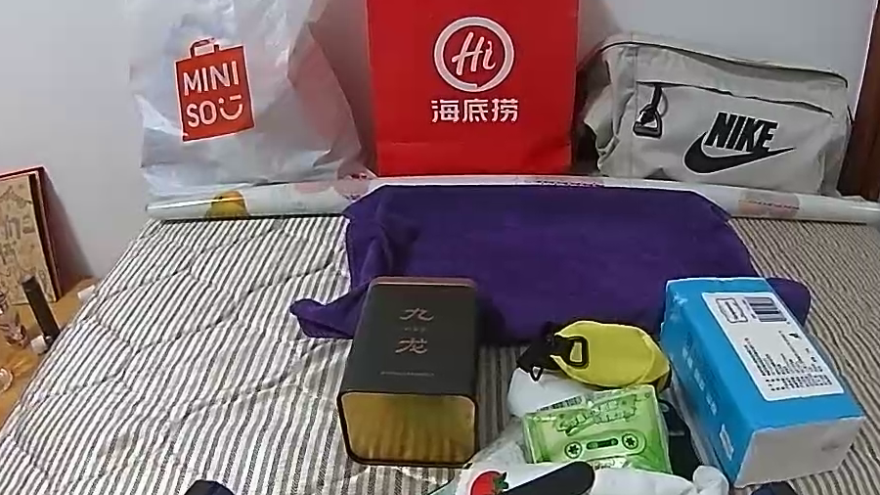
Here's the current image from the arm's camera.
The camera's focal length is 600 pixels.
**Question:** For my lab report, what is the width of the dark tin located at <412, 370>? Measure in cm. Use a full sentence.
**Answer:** The real width of the dark tin located at <412, 370> is roughly 7.7 centimeters.

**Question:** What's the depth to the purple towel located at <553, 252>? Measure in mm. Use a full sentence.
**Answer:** The camera is separated from the purple towel located at <553, 252> by 565 millimeters.

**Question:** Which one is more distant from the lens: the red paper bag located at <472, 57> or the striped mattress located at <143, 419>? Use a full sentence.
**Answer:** Of the red paper bag located at <472, 57> and the striped mattress located at <143, 419>, the camera is farther from the red paper bag.

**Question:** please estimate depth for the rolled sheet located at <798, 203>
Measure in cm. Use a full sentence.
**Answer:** The rolled sheet located at <798, 203> lies at roughly 64.7 centimeters from the camera.

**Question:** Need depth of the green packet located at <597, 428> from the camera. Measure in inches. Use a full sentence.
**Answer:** The camera is separated from the green packet located at <597, 428> by 12.5 inches.

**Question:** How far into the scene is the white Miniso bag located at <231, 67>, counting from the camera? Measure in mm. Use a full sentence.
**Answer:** The distance between the lens and the white Miniso bag located at <231, 67> is 529 millimeters.

